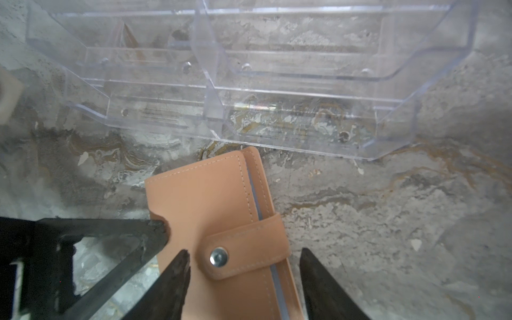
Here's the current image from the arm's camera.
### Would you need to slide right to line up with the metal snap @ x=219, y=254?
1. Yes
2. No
2

